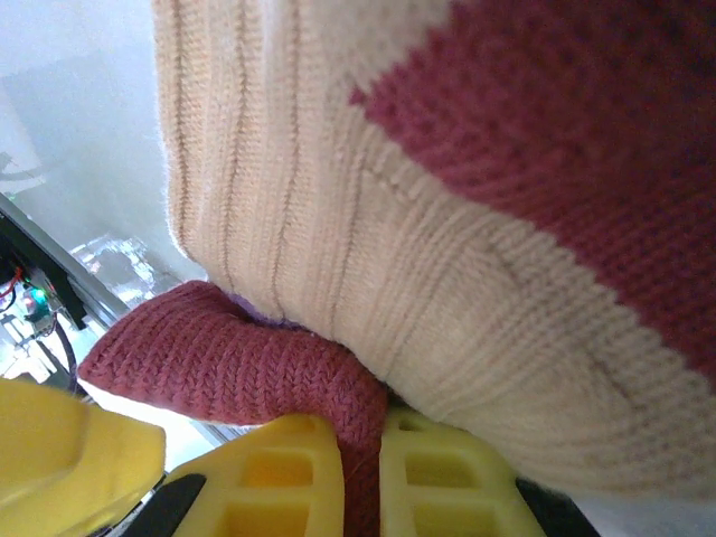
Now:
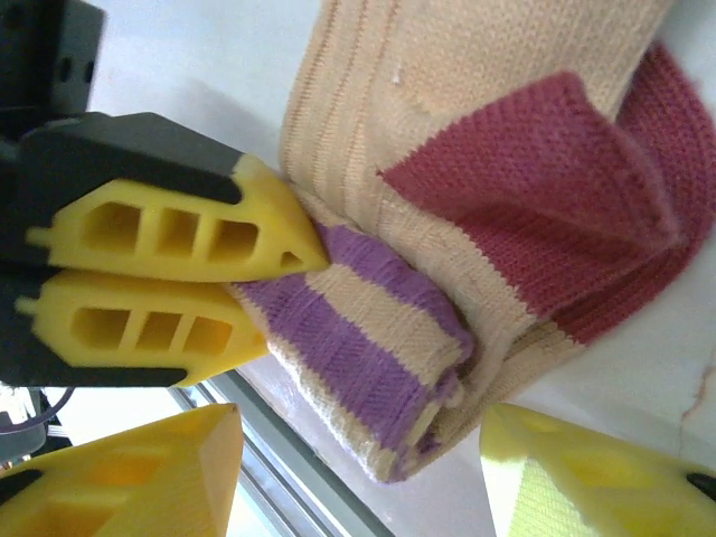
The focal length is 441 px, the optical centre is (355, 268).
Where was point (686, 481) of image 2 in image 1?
on the gripper
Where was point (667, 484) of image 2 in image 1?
on the gripper
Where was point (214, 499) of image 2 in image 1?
on the gripper
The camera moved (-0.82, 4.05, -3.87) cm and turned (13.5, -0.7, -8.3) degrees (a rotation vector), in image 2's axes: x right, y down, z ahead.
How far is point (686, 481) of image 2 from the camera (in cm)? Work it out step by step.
Match in image 1: it moves with the camera, so can't triangulate
Depth by eye ≈ 6.1 cm
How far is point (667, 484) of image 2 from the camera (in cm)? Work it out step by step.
Match in image 1: it moves with the camera, so can't triangulate
Depth by eye ≈ 6.1 cm
